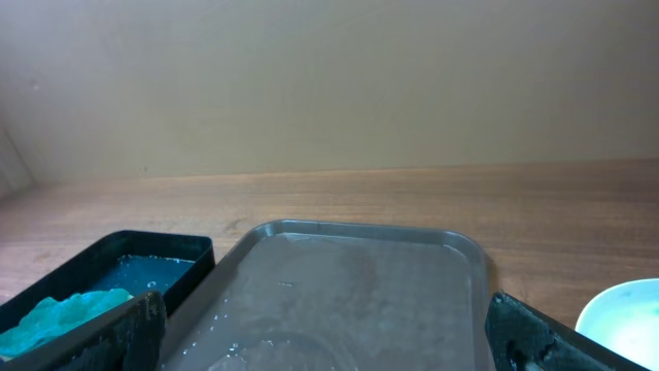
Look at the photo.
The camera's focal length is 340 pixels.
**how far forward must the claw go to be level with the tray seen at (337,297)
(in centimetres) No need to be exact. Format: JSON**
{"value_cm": 20}

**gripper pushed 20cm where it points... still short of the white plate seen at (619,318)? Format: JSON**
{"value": false}

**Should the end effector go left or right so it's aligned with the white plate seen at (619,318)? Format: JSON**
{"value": "right"}

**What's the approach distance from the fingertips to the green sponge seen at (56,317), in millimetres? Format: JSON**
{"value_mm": 174}

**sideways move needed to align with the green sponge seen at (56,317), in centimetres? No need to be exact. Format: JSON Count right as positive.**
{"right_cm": -27}

